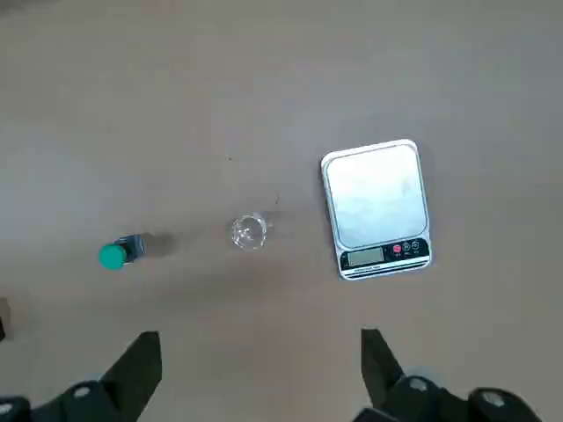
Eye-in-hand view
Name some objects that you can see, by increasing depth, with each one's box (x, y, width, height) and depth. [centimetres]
- bottle with green cap: [99, 234, 47, 37], 49.7 cm
- silver digital scale: [321, 140, 111, 140], 51.0 cm
- clear glass cup: [231, 213, 37, 38], 55.2 cm

